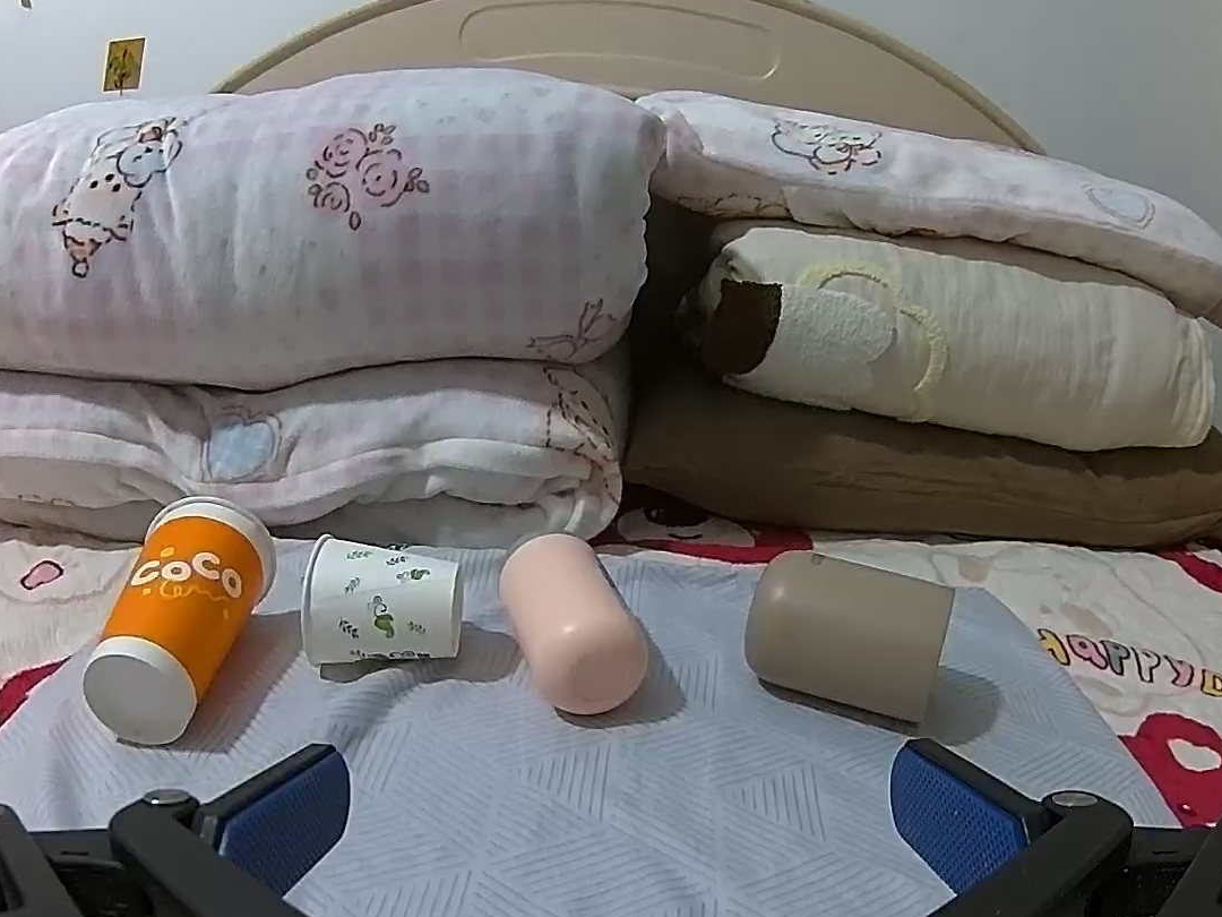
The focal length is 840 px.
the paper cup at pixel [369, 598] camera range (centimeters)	43
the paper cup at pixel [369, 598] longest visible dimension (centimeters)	9
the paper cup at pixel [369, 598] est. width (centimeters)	6
